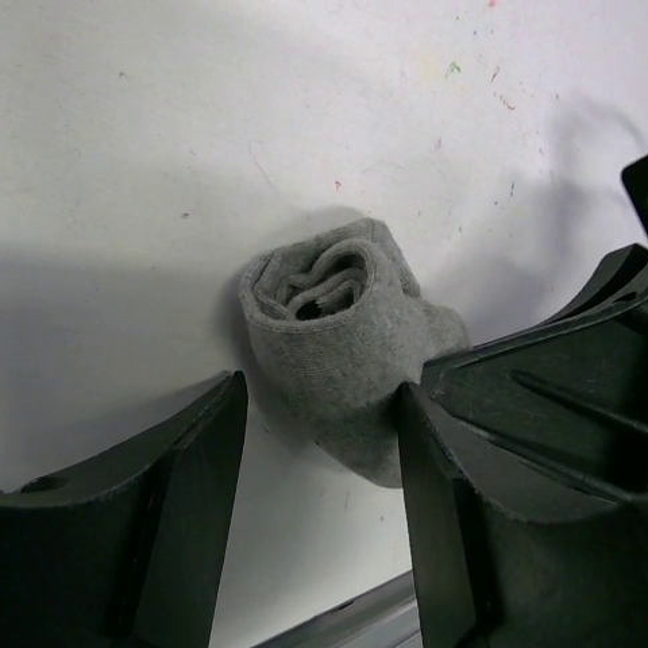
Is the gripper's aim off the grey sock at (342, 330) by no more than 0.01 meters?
no
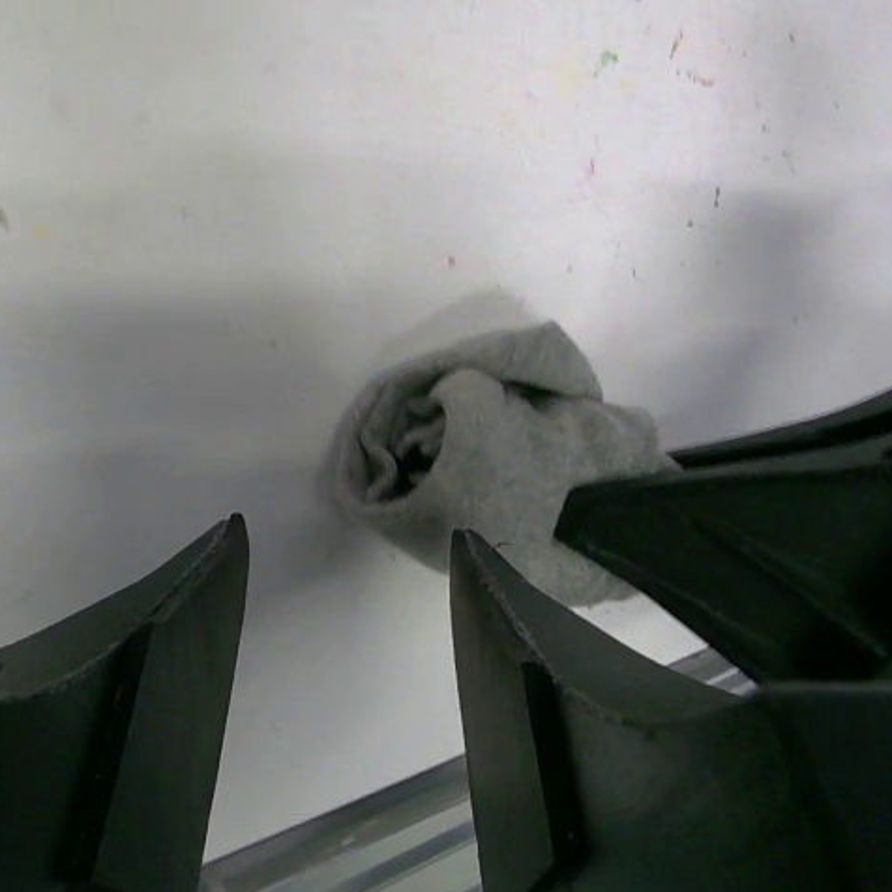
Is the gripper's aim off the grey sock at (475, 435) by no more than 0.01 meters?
no
